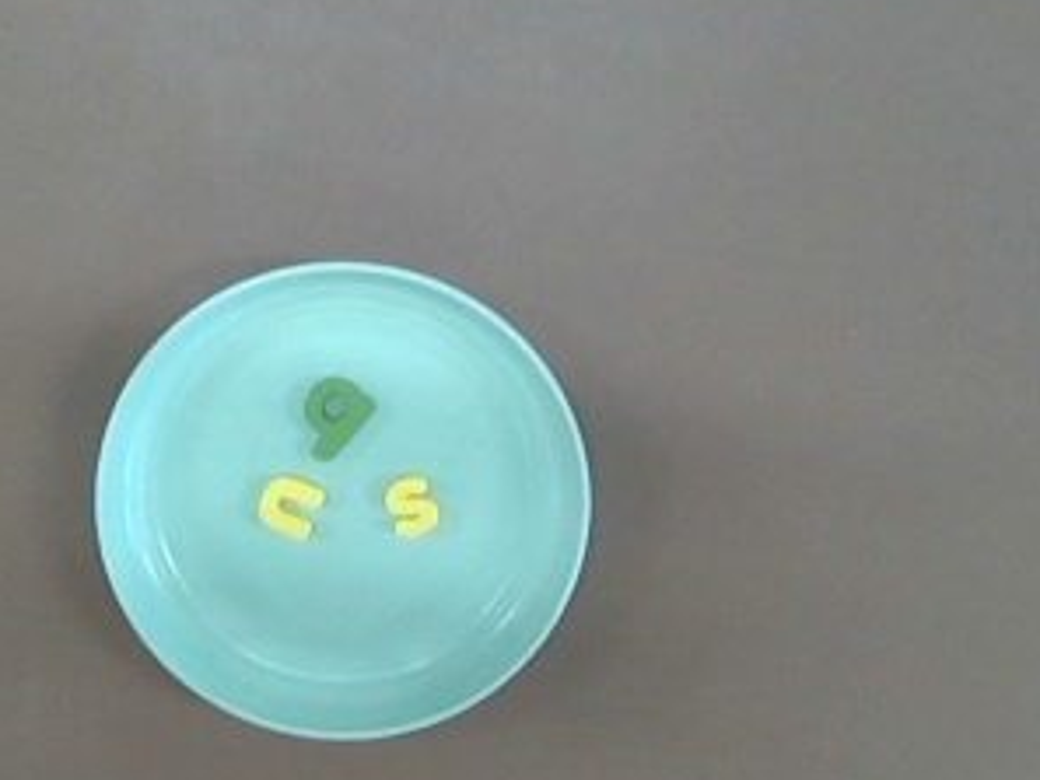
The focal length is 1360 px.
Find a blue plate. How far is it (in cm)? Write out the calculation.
Pixel: (344, 473)
Endpoints: (96, 500), (590, 500)
Span in the image = 590 - 96 = 494 px
True span ≈ 19.9 cm
Depth = focal length × true span / span in the image = 1360 × 19.9 / 494 = 54.8 cm
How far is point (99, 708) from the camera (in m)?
0.591
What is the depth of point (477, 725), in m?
0.587
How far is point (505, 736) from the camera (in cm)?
58.8
